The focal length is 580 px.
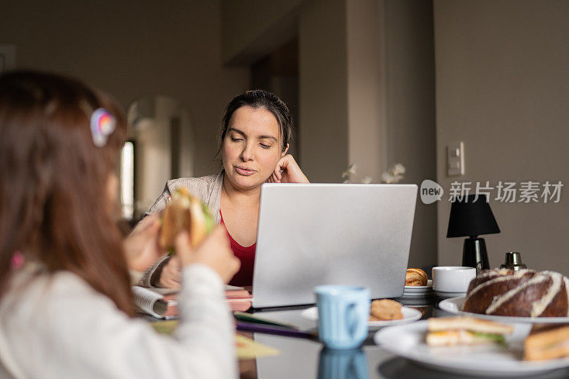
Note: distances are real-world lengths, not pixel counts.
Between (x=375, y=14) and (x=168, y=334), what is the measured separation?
2.64m

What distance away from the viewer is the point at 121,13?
4.93 metres

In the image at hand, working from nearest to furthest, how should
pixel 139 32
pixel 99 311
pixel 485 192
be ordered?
pixel 99 311
pixel 485 192
pixel 139 32

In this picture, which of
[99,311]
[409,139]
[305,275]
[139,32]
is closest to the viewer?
[99,311]

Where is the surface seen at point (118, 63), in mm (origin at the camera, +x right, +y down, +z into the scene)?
(-1384, -1050, 4885)

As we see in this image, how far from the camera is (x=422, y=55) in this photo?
3.22 m

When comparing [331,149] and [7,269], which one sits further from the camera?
[331,149]

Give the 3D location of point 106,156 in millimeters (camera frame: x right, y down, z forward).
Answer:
(-223, -42, 731)

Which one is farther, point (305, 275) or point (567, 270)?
point (567, 270)

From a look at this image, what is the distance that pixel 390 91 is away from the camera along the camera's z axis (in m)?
3.18

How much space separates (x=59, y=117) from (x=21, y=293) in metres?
0.20

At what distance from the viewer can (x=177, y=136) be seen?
16.4 ft

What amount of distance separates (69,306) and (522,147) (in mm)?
1831

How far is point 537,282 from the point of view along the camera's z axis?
0.98m

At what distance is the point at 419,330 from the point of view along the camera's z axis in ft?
2.98

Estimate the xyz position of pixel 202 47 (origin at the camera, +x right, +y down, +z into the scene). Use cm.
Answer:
(-72, -125, 515)

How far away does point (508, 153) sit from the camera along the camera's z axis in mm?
2146

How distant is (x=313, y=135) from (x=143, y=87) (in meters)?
1.93

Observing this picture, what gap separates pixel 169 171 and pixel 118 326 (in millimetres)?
4404

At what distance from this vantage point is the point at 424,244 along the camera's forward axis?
3203 millimetres

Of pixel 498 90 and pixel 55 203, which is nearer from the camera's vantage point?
pixel 55 203

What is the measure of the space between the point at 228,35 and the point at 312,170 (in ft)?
6.39

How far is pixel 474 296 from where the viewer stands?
1037mm
